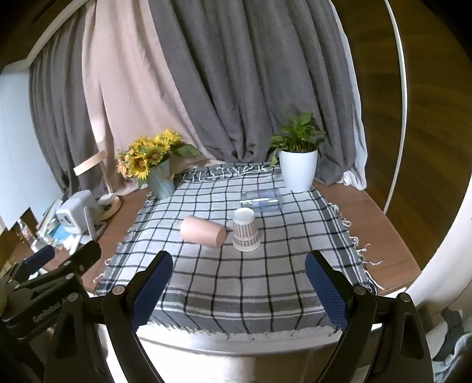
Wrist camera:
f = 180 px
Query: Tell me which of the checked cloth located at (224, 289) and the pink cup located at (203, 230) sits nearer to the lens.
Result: The checked cloth.
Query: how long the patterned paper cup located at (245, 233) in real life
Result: 11.0 centimetres.
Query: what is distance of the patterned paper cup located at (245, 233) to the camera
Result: 41.4 centimetres.
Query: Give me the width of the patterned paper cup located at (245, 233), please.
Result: 5.9 centimetres.
